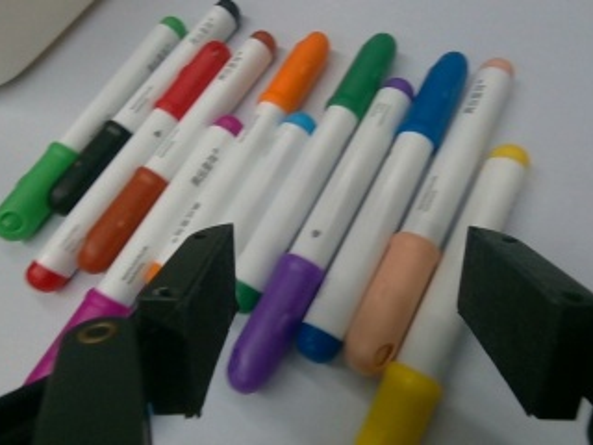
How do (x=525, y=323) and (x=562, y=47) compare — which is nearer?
(x=525, y=323)

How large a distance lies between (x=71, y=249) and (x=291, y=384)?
0.342 ft

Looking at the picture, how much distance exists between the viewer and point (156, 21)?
23.8 cm

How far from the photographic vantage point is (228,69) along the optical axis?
0.189 m

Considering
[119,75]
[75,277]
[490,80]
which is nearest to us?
[490,80]

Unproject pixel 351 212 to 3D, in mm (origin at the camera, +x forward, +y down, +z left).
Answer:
(149, -4, -20)

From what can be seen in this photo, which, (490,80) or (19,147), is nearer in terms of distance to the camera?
(490,80)

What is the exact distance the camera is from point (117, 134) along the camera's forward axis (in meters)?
0.185

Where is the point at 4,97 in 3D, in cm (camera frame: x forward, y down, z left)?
(23.7, -7.2, 16.9)

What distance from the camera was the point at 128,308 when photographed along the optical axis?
6.09 inches

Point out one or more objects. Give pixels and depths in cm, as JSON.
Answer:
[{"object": "purple marker", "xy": [325, 260], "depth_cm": 14.2}]

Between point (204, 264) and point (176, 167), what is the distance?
0.106m

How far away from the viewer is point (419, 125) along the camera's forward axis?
0.504 feet

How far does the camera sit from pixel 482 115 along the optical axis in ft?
0.501

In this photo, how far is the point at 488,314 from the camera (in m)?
0.086

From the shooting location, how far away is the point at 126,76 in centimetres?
20.8

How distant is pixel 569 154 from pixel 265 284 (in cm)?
12.8

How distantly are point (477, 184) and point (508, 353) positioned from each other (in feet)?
0.289
